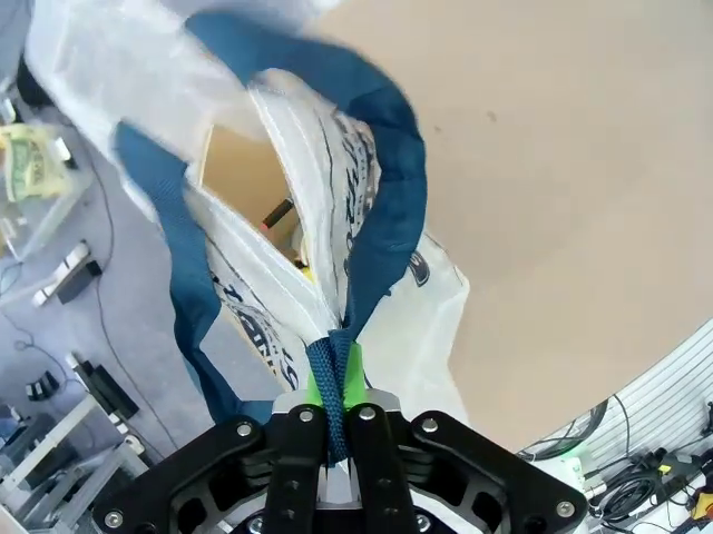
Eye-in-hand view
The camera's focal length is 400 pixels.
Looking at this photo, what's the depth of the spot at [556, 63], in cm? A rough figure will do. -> Somewhere near 36 cm.
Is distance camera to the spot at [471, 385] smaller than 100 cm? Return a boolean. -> True
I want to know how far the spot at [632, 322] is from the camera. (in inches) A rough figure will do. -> I'd say 17 in.
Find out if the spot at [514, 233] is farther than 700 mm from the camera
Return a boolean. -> False
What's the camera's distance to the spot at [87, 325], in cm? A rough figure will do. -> It's 156 cm away.
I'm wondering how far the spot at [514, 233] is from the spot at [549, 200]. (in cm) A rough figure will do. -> Around 5 cm, point to point.
